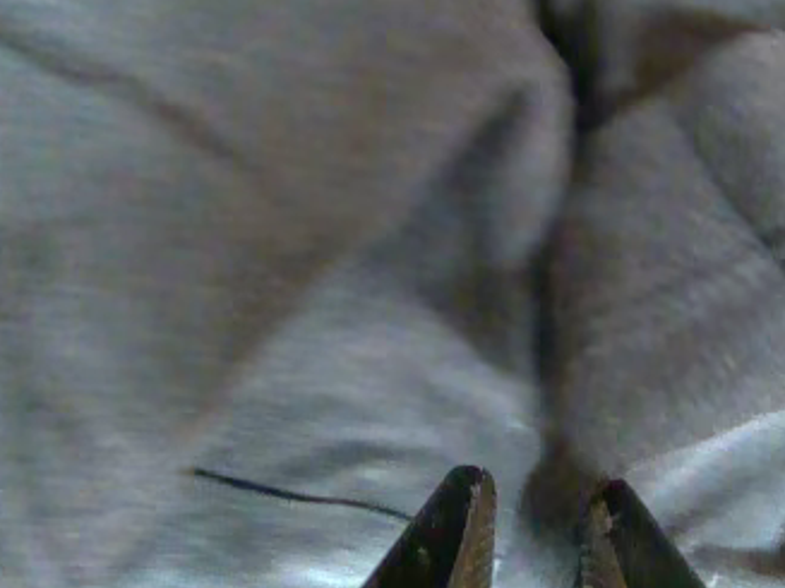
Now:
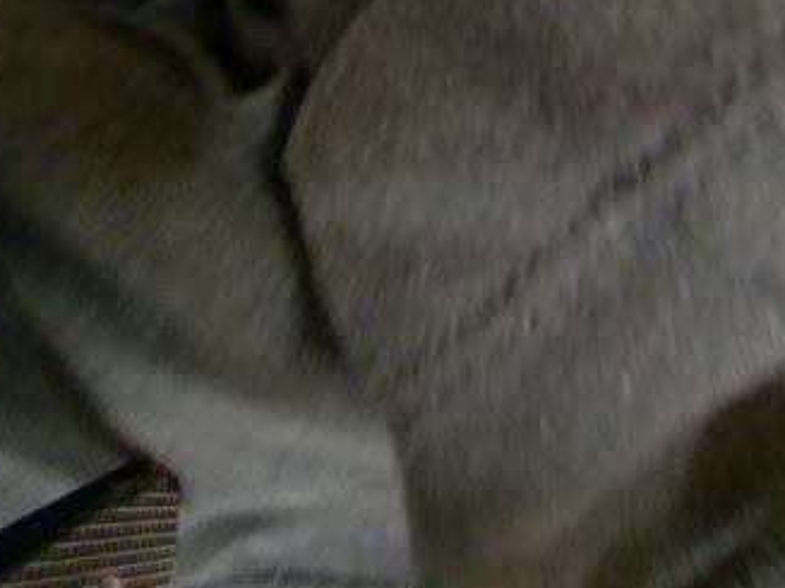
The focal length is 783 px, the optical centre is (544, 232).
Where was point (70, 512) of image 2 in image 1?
on the gripper
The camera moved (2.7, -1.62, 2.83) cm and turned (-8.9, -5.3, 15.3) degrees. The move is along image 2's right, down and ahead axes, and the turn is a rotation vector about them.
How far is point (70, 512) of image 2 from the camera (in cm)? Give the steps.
In image 1: it moves with the camera, so can't triangulate
Depth by eye ≈ 7.7 cm
